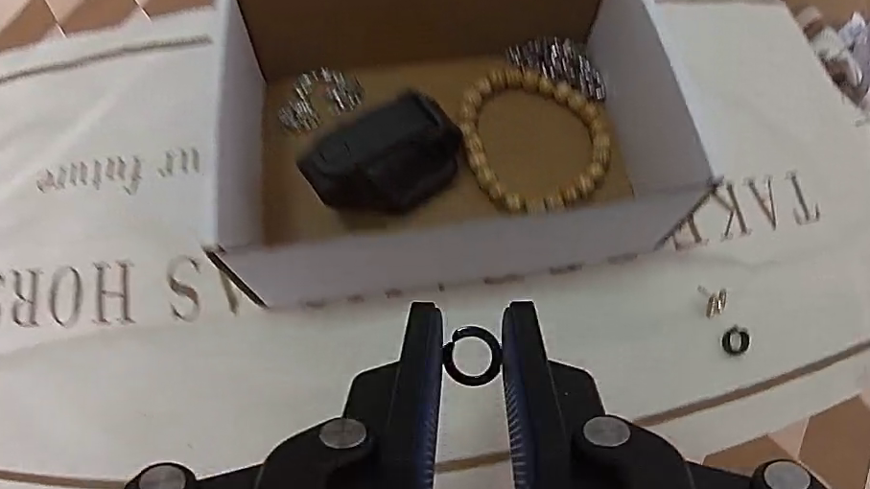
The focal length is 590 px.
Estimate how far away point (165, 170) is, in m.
0.258
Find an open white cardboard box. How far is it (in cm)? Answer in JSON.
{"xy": [463, 252], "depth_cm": 20.8}
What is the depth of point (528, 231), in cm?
19.9
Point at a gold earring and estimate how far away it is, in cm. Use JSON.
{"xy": [712, 301], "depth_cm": 24.8}
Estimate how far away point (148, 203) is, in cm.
25.0
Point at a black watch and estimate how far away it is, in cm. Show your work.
Position in the image: (383, 159)
Edge pixels: (321, 201), (451, 119)
Span in the image = sqrt((451 - 321)**2 + (201 - 119)**2) = 154 px
Physical span ~ 6.0 cm
Distance from the camera = focal length * physical span / span in the image = 590 * 6.0 / 154 = 23.0 cm
